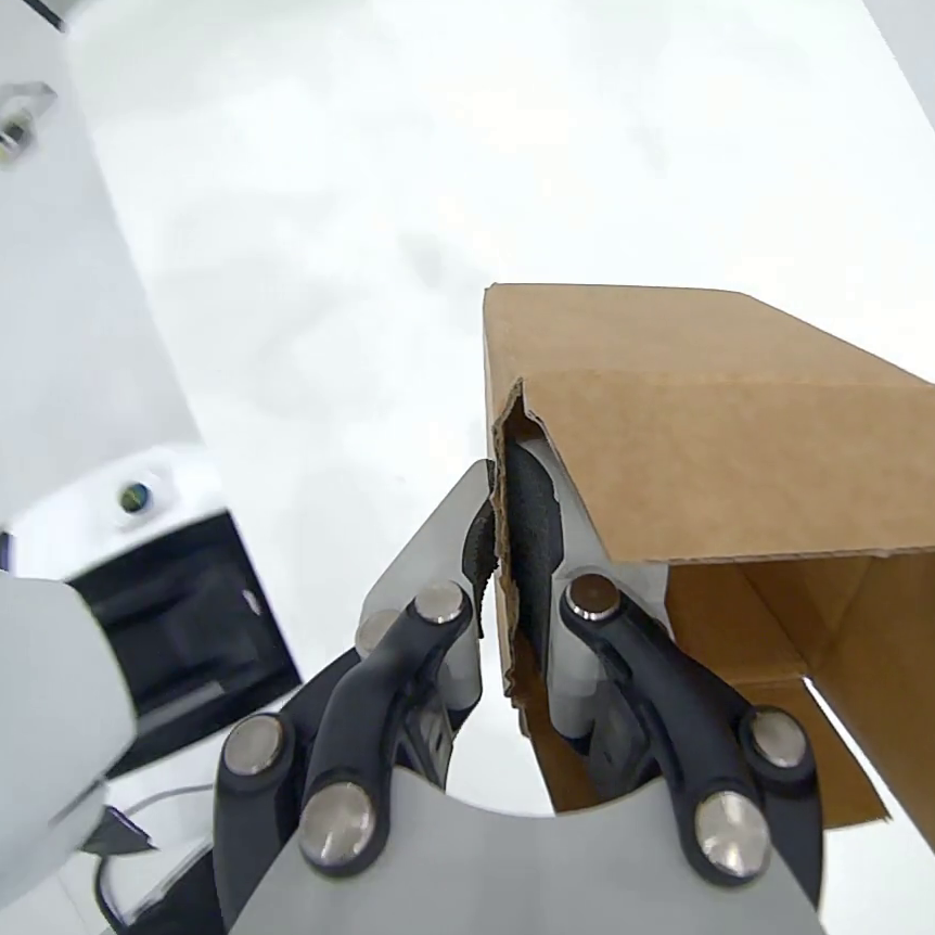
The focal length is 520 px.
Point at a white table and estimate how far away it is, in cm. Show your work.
Pixel: (393, 133)
Edge pixels: (162, 328), (915, 104)
Apparent size = sqrt((915 - 162)**2 + (328 - 104)**2) = 786 px
True size ~ 60.0 cm
Depth = focal length * true size / apparent size = 520 * 60.0 / 786 = 39.7 cm
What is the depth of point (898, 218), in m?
0.362
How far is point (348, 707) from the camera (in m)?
0.071
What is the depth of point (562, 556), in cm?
9.2
